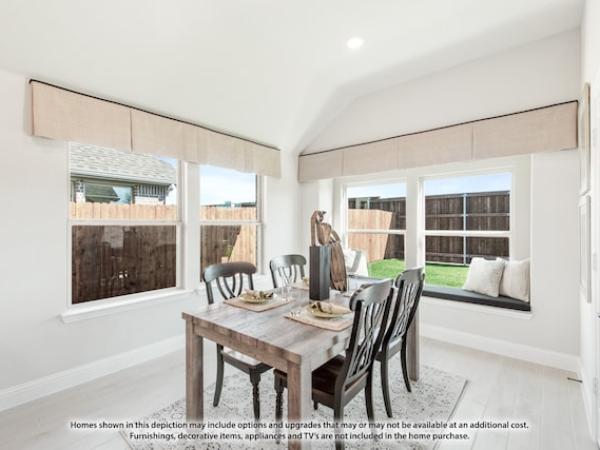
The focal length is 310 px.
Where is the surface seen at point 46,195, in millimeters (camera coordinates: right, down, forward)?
(-1952, -228, 2424)

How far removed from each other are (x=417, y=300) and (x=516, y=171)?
83.5 inches

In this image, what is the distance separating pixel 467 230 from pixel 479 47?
1895mm

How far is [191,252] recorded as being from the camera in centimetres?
338

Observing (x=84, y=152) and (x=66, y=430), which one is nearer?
(x=66, y=430)

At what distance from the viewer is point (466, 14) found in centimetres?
259

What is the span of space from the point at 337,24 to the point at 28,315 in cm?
338

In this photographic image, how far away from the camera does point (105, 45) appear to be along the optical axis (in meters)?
2.36

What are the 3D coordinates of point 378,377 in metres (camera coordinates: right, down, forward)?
(0.66, 1.30, 2.68)

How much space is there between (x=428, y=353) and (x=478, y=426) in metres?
1.12

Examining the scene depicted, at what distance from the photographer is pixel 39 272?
2397mm

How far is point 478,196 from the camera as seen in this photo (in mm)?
3621

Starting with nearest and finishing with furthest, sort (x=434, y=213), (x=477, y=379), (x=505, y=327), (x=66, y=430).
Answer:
(x=66, y=430), (x=477, y=379), (x=505, y=327), (x=434, y=213)

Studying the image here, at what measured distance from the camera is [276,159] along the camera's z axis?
423cm

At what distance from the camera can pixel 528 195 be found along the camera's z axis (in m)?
3.28

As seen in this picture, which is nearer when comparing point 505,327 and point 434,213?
point 505,327

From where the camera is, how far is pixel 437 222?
12.8 ft

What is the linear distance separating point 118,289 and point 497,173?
4103mm

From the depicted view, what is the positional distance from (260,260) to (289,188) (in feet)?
3.67

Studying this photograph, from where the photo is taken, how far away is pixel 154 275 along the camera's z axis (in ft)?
10.5

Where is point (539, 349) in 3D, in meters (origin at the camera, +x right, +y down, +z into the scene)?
(2.21, 1.15, 2.91)

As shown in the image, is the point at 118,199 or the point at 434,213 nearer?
the point at 118,199

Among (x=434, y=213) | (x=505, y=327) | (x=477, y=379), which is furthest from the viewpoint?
(x=434, y=213)
